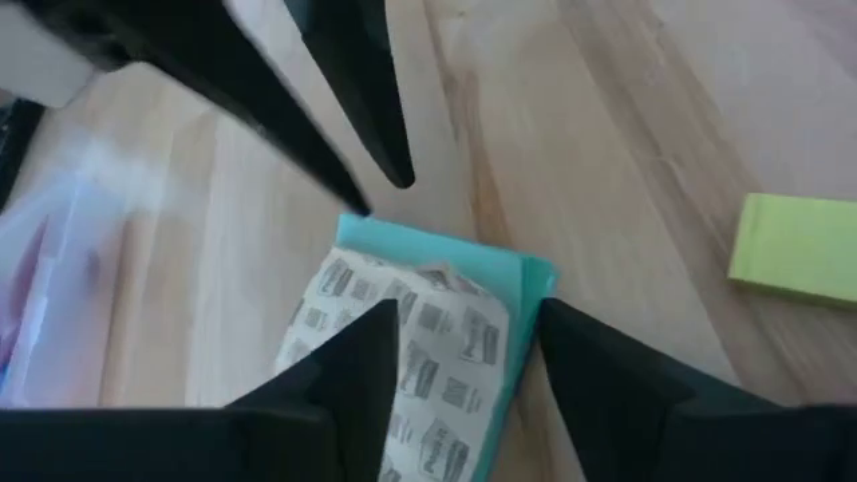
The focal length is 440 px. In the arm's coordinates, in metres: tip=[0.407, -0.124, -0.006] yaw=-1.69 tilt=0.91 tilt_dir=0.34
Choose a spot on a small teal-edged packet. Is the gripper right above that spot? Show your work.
Small teal-edged packet: at (417, 334)
Spot straight below the gripper: (472, 321)
Error right in the image ≈ -0.010 m
Error up in the image ≈ -0.004 m
Image right, in the arm's axes = (cos(yaw), sin(yaw)) = (cos(-1.69), sin(-1.69)) = (-0.119, -0.993)
Image up, in the arm's axes = (-sin(yaw), cos(yaw)) = (0.993, -0.119)
Move = error right × image right + error up × image up = -0.010 × (-0.119, -0.993) + (-0.004) × (0.993, -0.119) = (-0.003, 0.010) m
New position = tip + move = (0.407, -0.124) + (-0.003, 0.010) = (0.404, -0.114) m
Length of the move = √((-0.003)² + 0.010²) = 0.010 m
Lined up (within 0.02 m)? 0.010 < 0.02, so yes
